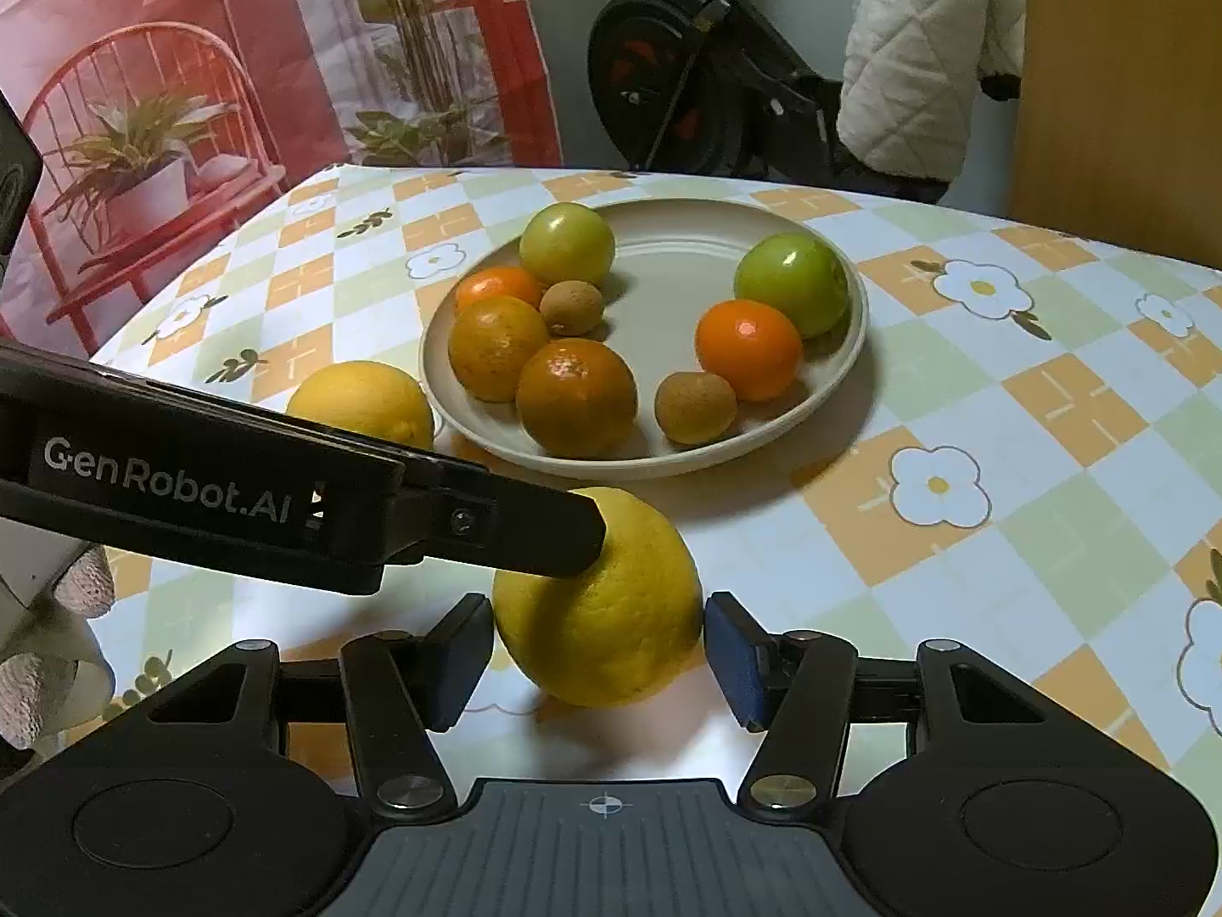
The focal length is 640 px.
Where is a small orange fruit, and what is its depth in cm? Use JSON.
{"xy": [747, 345], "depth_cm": 22.3}
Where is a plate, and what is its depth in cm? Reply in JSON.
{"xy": [681, 249], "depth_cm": 32.4}
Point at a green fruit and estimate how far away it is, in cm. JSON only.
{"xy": [794, 272], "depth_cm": 23.6}
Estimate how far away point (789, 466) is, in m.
0.226
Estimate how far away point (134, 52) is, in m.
0.585
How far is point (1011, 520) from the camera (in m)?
0.190
